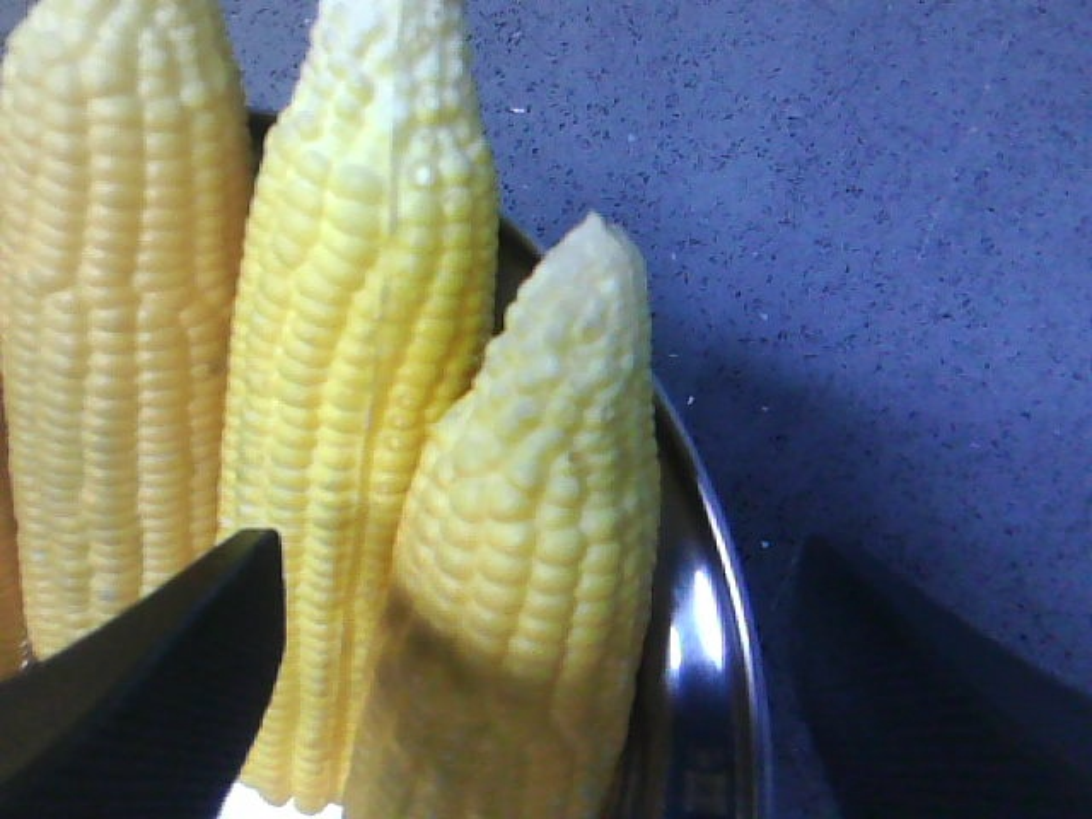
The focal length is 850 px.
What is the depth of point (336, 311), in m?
0.127
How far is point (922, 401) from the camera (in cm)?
28.7
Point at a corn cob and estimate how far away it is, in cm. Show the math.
Position in the image: (502, 669)
Opposite edges: (406, 504), (652, 551)
Size in the image = sqrt((652 - 406)**2 + (551 - 504)**2) = 250 px
Actual size ~ 3.9 cm
Depth = focal length * actual size / size in the image = 850 * 3.9 / 250 = 13.3 cm
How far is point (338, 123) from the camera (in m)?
0.118
